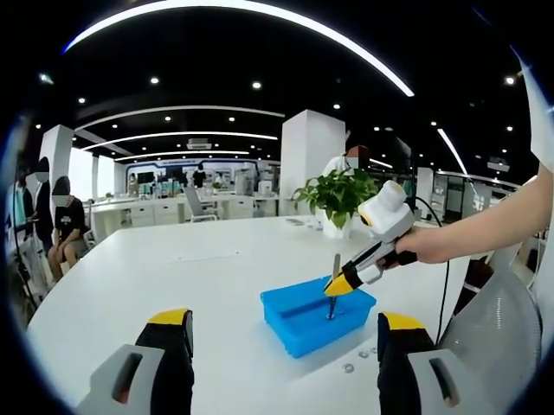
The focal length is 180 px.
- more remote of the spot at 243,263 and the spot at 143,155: the spot at 143,155
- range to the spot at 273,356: 22 centimeters
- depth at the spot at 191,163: 468 centimeters
